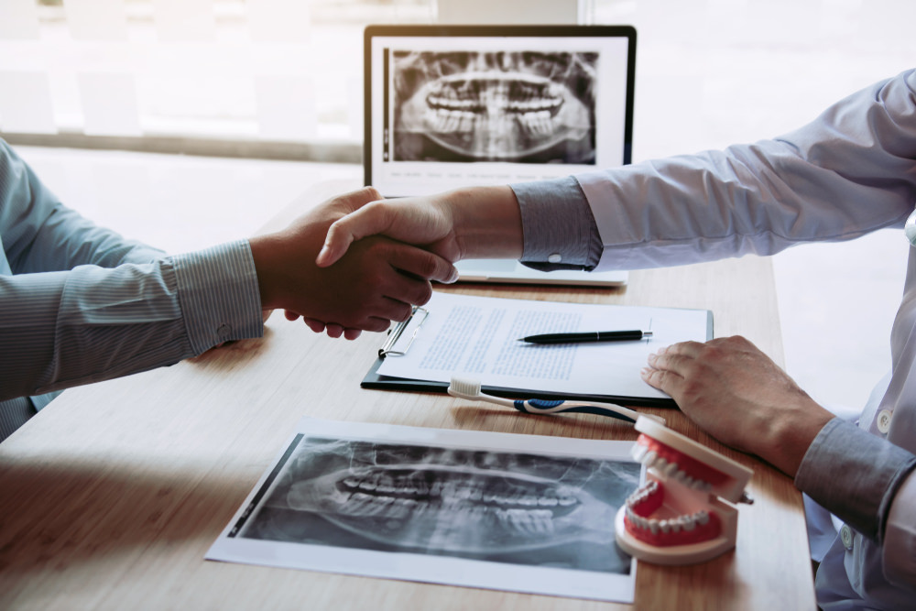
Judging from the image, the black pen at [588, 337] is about 0.132 m long.
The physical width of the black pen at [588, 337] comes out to 0.010 m.
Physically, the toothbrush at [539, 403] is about 0.168 m in length.
